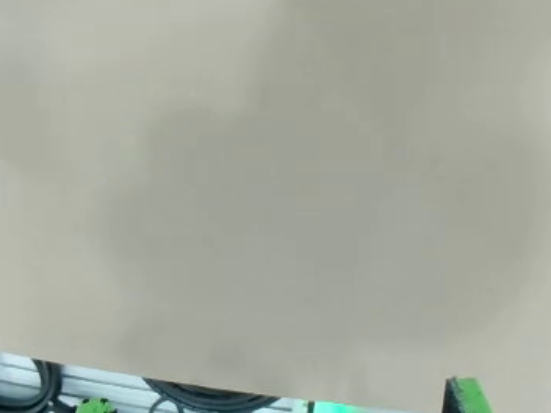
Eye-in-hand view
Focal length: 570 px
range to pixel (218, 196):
26.5 cm
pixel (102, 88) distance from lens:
24.3 cm
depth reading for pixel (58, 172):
26.6 cm
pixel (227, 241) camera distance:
27.7 cm
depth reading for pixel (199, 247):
28.0 cm
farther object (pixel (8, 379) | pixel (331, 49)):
pixel (8, 379)
